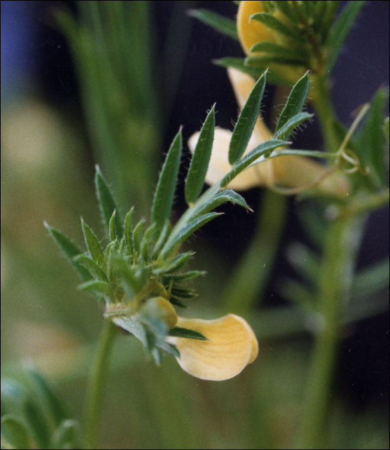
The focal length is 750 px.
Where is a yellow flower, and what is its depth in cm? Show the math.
Pixel: (267, 168)
Edges: (195, 133), (344, 195)
Size in pixels = sqrt((344 - 195)^2 + (195 - 133)^2) = 161 px
Real size: about 2.8 cm
Distance from the camera = focal length * real size / size in pixels = 750 * 2.8 / 161 = 13.0 cm
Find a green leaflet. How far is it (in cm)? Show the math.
Pixel: (167, 184)
Edges: (156, 235), (179, 130)
Size in pixels = sqrt((179 - 156)^2 + (235 - 130)^2) = 107 px
Real size: about 1.5 cm
Distance from the camera = focal length * real size / size in pixels = 750 * 1.5 / 107 = 10.5 cm
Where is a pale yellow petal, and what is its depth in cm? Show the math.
Pixel: (217, 348)
Edges: (179, 351), (257, 342)
Size in pixels = sqrt((257 - 179)^2 + (351 - 342)^2) = 79 px
Real size: about 1.0 cm
Distance from the camera = focal length * real size / size in pixels = 750 * 1.0 / 79 = 9.5 cm
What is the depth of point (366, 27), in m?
0.141
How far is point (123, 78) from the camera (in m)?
0.158
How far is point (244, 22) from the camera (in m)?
0.112
